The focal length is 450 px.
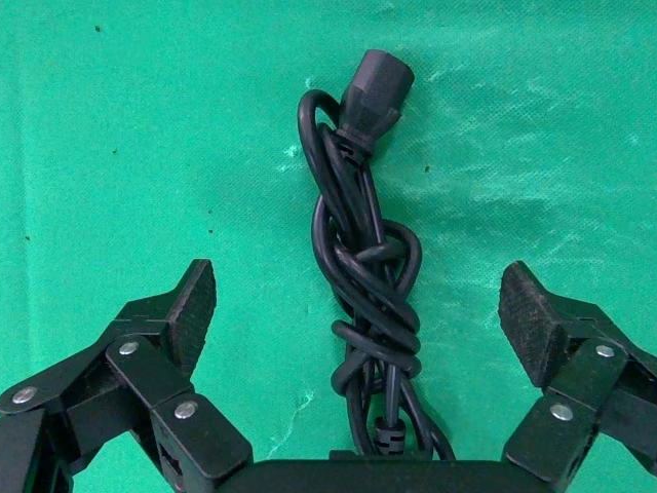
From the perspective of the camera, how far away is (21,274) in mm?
205

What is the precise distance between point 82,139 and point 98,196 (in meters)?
0.03

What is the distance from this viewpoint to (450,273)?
173 millimetres

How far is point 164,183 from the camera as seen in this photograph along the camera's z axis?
0.614ft

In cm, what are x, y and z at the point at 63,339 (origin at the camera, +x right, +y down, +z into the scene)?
(-12.4, 4.3, 20.7)

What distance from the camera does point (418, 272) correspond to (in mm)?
158

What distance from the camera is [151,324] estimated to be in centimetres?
11.7

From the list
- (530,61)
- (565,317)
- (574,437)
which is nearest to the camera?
(574,437)

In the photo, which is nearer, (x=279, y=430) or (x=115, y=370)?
(x=115, y=370)

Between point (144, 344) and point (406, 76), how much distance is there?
0.387 feet

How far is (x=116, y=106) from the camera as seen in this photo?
18.5 cm

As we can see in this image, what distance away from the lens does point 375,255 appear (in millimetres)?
151

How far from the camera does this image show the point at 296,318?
0.612ft

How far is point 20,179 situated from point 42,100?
0.04 meters

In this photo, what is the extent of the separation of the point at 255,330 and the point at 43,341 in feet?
0.34

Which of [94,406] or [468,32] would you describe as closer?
[94,406]

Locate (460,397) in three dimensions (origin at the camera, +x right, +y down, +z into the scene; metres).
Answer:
(0.054, 0.062, 0.180)
